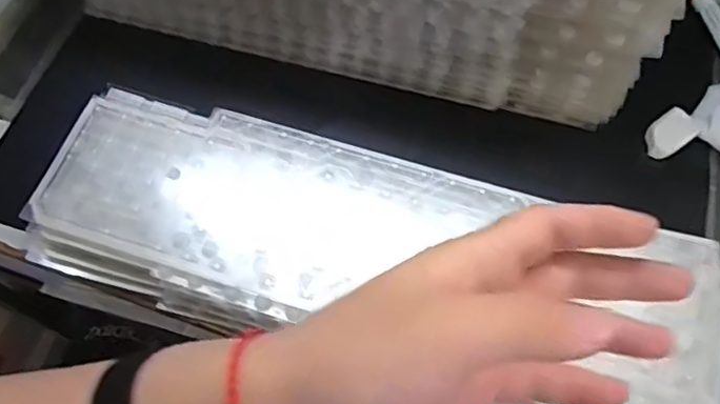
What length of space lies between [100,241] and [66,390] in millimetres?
110

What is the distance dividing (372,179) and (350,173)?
0.015 meters

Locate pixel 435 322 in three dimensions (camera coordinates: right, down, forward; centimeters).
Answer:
(2.4, 3.8, 19.4)

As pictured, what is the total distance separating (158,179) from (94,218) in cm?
4.5

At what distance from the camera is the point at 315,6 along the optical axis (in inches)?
16.39

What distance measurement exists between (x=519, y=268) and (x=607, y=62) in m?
0.240

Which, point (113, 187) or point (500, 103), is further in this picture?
point (500, 103)

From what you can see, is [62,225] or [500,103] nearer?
[62,225]

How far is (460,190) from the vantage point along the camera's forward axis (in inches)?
15.08

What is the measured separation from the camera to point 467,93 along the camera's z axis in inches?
17.47

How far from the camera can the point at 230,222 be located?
371 mm

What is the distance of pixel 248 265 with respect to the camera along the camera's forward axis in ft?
1.186

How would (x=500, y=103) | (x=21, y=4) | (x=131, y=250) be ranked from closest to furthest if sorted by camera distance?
1. (x=131, y=250)
2. (x=500, y=103)
3. (x=21, y=4)

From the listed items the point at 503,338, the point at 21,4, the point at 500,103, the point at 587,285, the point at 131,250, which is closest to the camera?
the point at 503,338

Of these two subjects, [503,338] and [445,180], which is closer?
[503,338]

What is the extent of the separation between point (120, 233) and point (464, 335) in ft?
0.836

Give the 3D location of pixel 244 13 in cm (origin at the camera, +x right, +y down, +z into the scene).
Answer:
(-8.4, -13.7, 44.1)

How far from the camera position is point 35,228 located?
0.375m

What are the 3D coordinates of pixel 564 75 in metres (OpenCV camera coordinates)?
(0.142, -0.088, 0.421)

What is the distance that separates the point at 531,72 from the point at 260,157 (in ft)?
0.639

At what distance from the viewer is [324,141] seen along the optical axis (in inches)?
15.79

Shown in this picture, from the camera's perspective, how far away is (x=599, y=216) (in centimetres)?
23.5

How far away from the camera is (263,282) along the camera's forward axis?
358mm
